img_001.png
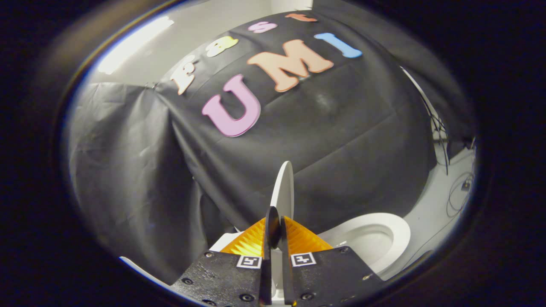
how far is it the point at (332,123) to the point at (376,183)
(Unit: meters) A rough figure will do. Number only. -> 0.37
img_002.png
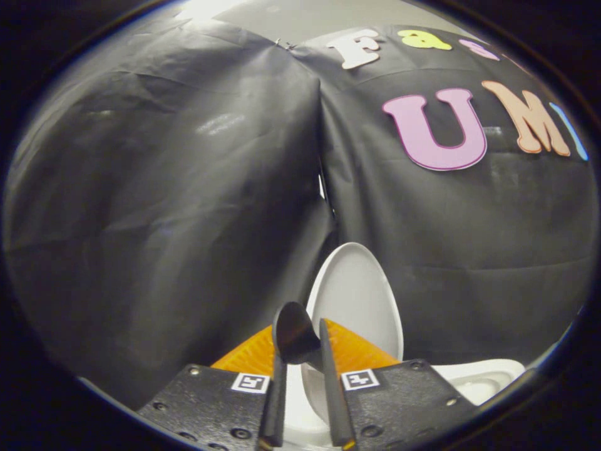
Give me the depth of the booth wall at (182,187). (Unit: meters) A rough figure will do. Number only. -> 0.29
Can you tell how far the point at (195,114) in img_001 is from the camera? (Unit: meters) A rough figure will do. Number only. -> 0.66
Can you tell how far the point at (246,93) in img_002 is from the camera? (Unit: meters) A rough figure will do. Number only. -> 0.39
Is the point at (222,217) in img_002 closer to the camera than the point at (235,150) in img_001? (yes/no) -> yes
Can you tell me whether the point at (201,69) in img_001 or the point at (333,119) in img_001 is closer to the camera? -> point at (333,119) in img_001
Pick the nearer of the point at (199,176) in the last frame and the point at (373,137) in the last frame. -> point at (199,176) in the last frame
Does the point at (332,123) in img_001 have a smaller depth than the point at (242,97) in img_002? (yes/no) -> no
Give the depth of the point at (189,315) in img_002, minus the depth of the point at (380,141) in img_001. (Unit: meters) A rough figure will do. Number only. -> -0.21
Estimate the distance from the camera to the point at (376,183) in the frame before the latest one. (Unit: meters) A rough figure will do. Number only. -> 0.49
